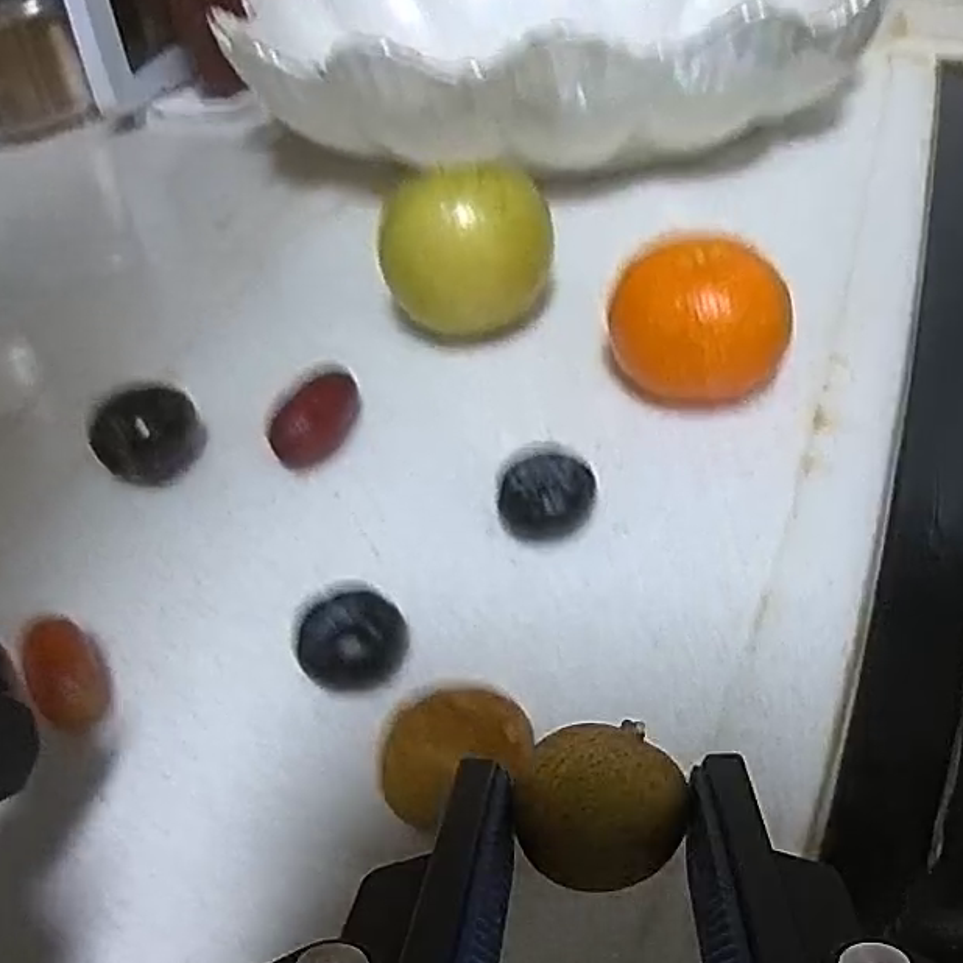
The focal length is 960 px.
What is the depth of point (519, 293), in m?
0.25
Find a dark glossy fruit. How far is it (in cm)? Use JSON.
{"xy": [147, 433], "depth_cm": 22.1}
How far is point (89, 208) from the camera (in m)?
0.38
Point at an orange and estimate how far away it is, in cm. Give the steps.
Position in the image: (701, 307)
Edges: (608, 319), (792, 319)
Size in pixels = 792 - 608 = 184 px
True size: about 4.4 cm
Depth = focal length * true size / size in pixels = 960 * 4.4 / 184 = 23.0 cm
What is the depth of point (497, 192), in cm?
23.9
